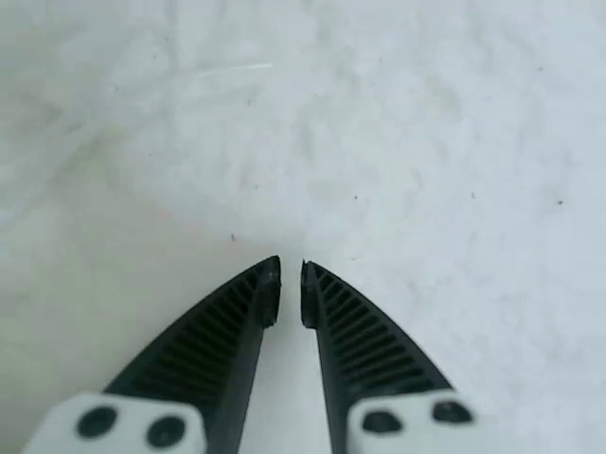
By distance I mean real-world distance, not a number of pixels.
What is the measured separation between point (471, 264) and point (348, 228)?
43 millimetres

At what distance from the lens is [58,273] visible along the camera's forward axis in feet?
0.446

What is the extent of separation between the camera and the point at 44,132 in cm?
13.7

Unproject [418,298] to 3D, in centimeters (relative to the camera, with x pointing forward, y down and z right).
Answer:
(14.3, 2.4, 3.6)

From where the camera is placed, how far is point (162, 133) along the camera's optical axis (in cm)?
13.8

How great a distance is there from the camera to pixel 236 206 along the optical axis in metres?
0.140

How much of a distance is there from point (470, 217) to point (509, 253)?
18 mm

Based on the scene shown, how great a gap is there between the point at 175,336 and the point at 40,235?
7.0 cm

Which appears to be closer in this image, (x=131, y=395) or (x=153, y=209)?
(x=131, y=395)

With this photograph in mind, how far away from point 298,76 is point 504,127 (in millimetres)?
72

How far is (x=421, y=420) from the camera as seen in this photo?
0.074m

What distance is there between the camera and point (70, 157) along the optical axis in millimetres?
137

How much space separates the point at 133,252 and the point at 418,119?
0.340 feet

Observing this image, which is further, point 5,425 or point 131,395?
point 5,425

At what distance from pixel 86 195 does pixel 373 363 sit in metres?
0.104

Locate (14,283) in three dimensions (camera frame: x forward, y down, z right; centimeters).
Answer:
(13.5, 1.8, -9.4)

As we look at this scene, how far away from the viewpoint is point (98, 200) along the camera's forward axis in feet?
0.450

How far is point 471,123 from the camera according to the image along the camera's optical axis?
0.478 feet

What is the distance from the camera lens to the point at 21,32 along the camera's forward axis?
0.136 m

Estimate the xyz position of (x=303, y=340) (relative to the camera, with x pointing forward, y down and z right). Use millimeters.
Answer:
(141, 37, -3)
